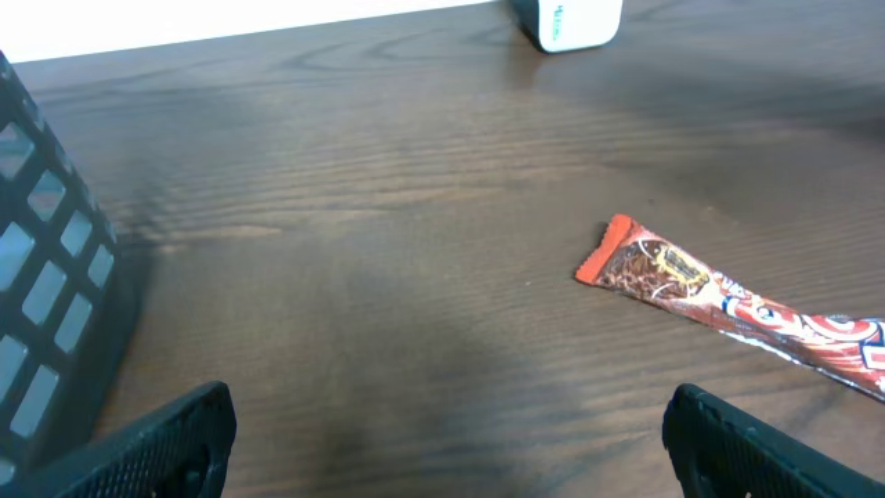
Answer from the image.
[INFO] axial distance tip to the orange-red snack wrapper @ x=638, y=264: 0.15 m.
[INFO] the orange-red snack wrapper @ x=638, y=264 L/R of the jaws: Right.
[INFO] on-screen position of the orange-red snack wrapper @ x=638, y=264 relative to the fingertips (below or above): Above.
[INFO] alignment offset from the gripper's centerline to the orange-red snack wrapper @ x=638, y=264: Right 0.11 m, down 0.05 m.
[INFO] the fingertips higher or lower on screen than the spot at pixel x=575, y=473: Higher.
